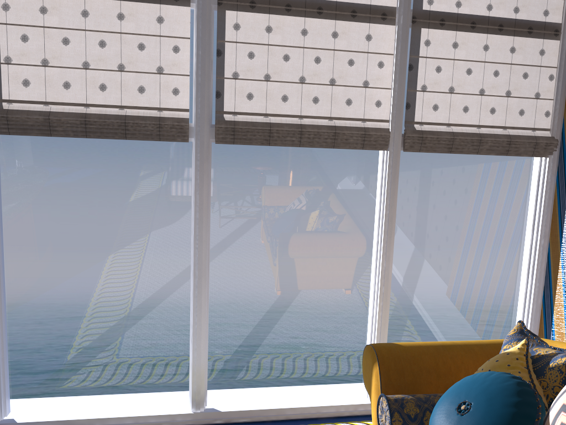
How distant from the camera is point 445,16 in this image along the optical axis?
383 cm

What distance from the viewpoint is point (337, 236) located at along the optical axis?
2663cm

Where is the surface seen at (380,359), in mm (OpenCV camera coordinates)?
(430, 703, 2436)

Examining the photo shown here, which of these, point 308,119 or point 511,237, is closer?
point 308,119

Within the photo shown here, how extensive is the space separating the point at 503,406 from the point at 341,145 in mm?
2437

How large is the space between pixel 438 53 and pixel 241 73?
1.56 metres

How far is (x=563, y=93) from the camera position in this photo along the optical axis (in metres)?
4.06

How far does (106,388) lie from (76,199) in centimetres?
909

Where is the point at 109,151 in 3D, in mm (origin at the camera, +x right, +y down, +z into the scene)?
(-9131, -3282, 24274)

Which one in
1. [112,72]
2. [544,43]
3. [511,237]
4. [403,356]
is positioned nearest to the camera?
[403,356]

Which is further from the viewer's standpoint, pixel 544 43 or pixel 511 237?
pixel 511 237

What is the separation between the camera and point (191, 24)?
91.5ft

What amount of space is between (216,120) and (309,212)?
2292 centimetres

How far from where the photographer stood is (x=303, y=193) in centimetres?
2660

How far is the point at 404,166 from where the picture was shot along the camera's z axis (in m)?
27.6

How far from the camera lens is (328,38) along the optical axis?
3.69 metres

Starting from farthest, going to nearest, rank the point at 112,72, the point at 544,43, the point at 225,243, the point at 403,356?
the point at 225,243
the point at 544,43
the point at 112,72
the point at 403,356

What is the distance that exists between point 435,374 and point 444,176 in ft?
86.8

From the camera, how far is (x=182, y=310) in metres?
24.3

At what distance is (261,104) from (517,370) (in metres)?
2.51

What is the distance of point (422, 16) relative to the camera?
3.80 metres

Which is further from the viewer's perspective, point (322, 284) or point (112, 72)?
point (322, 284)

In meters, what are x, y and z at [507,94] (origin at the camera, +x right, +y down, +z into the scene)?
(1.75, -1.01, 4.01)
